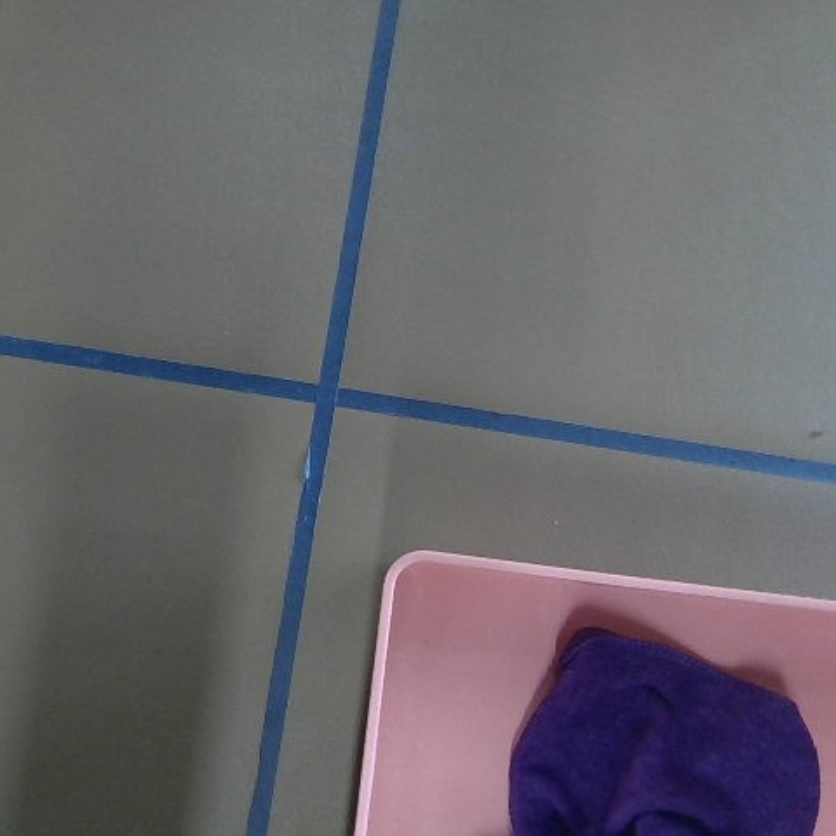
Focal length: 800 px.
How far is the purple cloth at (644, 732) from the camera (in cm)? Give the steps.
Actual span ≈ 13.8 cm
Edge pixels: (523, 732), (807, 732)
Apparent span = 807 − 523 = 284 px
Distance from the camera = focal length × actual span / apparent span = 800 × 13.8 / 284 = 38.9 cm
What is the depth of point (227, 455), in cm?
41.1
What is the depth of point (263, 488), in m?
0.41
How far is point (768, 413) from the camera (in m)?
0.43
